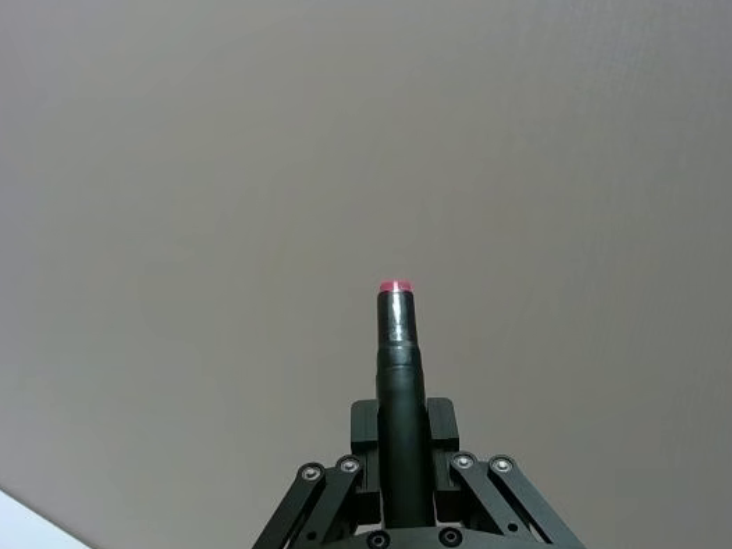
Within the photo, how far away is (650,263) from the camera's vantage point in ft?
0.767

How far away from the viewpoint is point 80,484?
1.301 feet

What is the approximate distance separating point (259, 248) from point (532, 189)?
6.26 inches

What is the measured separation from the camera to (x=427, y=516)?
128 mm

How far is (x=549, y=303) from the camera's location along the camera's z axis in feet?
0.834

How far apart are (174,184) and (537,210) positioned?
0.739ft

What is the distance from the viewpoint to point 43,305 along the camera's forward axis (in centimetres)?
40.7

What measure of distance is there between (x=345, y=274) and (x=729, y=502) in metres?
0.204

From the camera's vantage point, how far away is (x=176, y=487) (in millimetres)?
359

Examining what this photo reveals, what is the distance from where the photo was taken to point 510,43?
254 mm

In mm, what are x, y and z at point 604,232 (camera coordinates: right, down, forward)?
(108, -19, 241)

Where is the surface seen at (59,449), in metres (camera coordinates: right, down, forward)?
(-0.220, 0.126, 0.405)

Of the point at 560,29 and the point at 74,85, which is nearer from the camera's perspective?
the point at 560,29

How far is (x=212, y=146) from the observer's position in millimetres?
336

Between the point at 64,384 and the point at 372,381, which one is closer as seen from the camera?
the point at 372,381

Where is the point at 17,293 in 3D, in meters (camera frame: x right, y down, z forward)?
(-0.260, 0.014, 0.419)

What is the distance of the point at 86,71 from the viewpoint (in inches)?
14.95

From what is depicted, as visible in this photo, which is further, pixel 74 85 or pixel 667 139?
pixel 74 85

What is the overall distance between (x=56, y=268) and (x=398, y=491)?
0.357m

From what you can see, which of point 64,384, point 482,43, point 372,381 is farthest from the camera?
point 64,384

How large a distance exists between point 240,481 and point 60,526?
16.3 centimetres

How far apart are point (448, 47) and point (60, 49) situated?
0.948 feet

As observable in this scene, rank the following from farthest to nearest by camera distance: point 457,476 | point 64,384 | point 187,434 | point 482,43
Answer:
1. point 64,384
2. point 187,434
3. point 482,43
4. point 457,476
